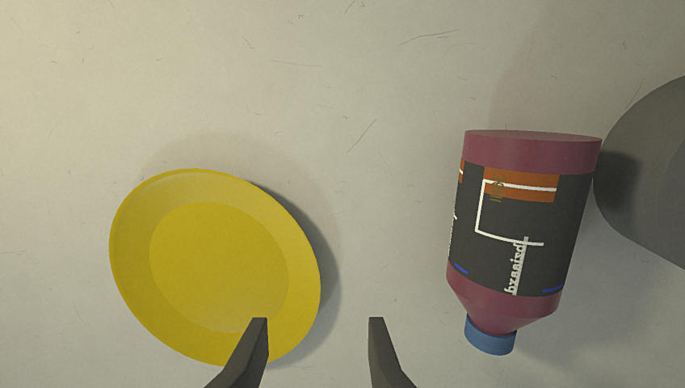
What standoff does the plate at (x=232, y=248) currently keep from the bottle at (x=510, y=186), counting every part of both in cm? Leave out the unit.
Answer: 9
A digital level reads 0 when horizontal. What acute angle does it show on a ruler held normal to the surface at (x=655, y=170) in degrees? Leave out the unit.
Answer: 0
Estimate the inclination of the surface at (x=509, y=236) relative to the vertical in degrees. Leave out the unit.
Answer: 68
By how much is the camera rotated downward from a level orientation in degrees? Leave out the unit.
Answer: 72
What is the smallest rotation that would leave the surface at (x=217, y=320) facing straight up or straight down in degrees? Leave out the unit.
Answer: 0
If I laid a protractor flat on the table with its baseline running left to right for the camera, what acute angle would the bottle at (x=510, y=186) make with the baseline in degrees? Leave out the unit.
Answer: 89
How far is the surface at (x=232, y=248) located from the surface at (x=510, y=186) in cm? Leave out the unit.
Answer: 20
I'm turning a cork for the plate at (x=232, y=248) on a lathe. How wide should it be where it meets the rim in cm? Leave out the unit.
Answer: 18
